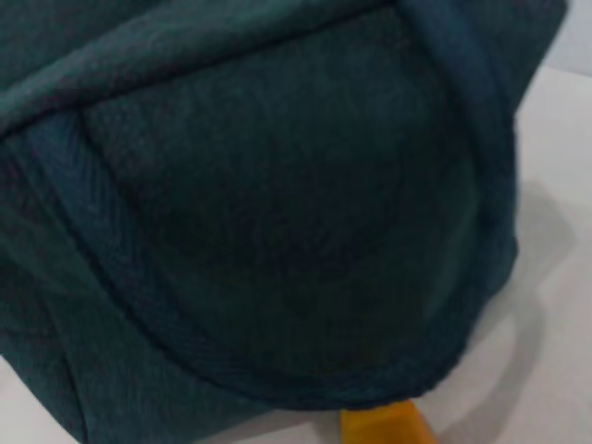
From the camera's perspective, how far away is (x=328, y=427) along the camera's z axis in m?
0.262

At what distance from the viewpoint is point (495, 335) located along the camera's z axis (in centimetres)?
27.4

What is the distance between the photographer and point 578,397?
24.8cm

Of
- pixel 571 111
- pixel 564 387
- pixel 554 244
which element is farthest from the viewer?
pixel 571 111

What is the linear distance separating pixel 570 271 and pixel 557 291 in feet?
0.048

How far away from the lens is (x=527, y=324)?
27.4 cm

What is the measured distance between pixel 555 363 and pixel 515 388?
0.023 metres

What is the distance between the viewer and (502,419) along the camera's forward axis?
248 millimetres

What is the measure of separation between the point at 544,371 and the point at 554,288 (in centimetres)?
4.6

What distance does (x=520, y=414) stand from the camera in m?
0.248

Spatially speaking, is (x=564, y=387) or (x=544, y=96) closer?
(x=564, y=387)

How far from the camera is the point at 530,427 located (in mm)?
244

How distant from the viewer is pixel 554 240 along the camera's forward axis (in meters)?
0.301

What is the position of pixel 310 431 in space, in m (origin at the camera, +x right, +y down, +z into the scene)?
(0.004, 0.097, 0.263)

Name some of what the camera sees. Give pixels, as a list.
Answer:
- banana (384, 428)

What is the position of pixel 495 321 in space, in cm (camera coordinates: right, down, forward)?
(9.5, 4.8, 27.8)

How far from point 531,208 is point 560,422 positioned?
121 millimetres
